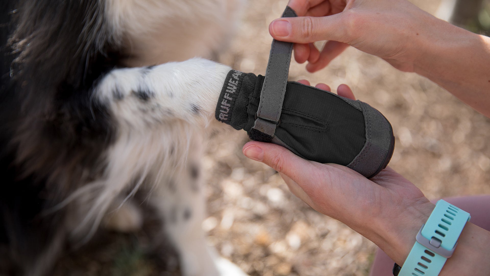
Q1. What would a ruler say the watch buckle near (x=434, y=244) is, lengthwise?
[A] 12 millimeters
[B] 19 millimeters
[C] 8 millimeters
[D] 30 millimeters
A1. D

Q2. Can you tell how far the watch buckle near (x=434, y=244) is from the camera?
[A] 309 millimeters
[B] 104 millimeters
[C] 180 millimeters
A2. A

